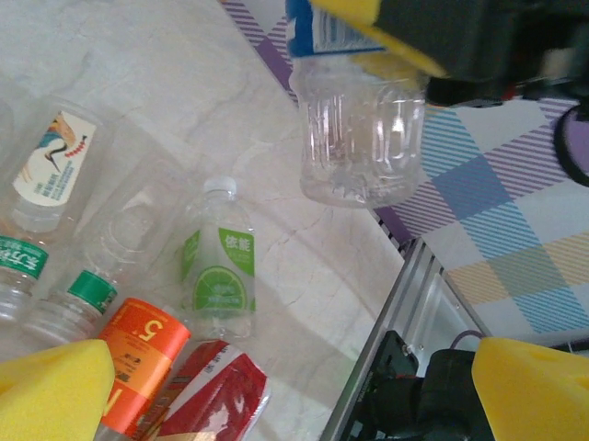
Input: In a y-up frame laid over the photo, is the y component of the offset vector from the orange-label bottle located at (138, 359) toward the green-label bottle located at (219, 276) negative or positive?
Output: Positive
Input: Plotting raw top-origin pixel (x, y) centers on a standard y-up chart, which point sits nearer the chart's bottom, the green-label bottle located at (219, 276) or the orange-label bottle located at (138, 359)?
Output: The green-label bottle
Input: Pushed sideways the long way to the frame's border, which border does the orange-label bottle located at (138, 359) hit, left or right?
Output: Right
